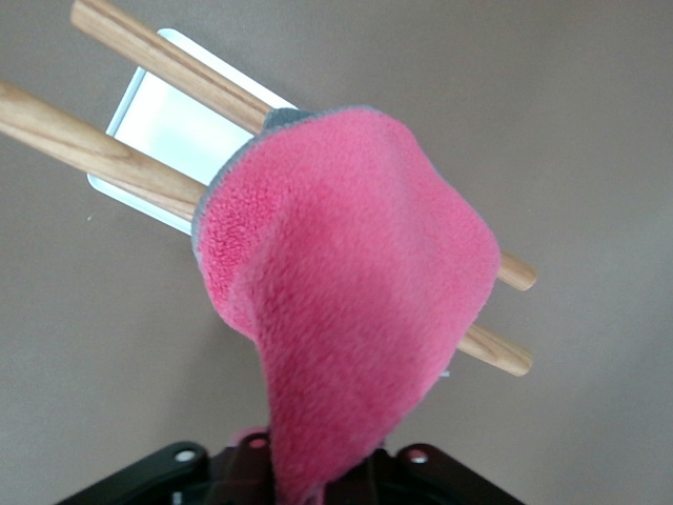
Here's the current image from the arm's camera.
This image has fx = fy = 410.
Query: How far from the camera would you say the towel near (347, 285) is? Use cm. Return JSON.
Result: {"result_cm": 10.6}
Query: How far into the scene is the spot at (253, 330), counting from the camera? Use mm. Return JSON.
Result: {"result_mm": 109}
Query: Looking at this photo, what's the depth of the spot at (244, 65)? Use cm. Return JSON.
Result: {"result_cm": 25.2}
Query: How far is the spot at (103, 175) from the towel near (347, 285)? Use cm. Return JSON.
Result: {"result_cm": 8.7}
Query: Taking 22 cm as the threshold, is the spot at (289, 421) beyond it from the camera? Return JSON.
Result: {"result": false}
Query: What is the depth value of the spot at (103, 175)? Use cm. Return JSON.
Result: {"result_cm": 12.9}
